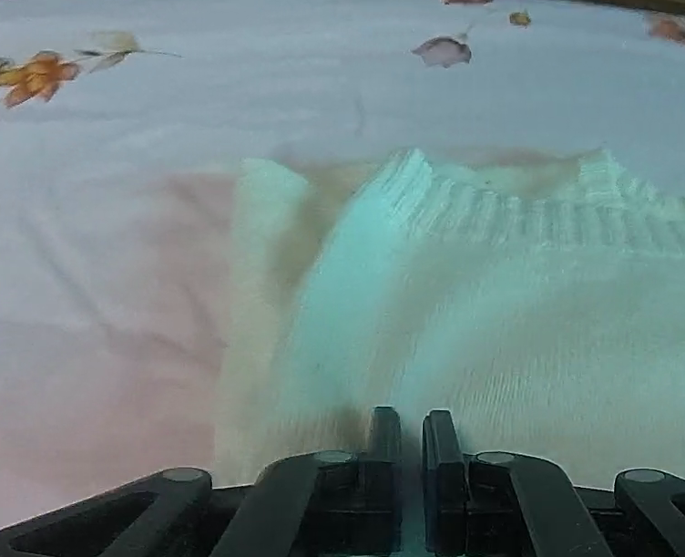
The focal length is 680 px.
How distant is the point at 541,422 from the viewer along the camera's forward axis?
16.3 cm

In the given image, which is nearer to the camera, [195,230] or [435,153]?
[195,230]

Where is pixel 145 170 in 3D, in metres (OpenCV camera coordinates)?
(-0.080, -0.043, 0.267)

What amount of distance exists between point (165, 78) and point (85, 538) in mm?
277

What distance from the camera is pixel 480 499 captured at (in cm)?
10.4

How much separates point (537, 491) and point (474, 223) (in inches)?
5.51

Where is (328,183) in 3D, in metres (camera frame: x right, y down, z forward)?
(-0.005, -0.035, 0.250)

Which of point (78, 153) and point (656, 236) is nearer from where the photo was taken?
point (656, 236)

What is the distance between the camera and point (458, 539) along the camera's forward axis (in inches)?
4.13

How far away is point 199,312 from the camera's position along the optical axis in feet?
0.703

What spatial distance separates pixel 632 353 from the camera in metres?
0.185

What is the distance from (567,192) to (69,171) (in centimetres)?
20.0

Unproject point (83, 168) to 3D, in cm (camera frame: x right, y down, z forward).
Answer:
(-10.9, -4.5, 26.9)

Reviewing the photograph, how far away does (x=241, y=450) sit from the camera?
6.13 inches

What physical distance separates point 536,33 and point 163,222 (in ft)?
0.792

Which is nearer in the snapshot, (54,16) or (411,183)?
(411,183)

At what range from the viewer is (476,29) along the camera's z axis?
36.3 centimetres

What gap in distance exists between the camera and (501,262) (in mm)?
207

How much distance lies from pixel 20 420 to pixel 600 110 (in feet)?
0.912

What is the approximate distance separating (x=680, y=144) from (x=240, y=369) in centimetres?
22.9

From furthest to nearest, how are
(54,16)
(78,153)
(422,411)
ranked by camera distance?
(54,16)
(78,153)
(422,411)

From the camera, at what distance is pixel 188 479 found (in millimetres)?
96

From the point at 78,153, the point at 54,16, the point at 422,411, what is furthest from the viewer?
the point at 54,16
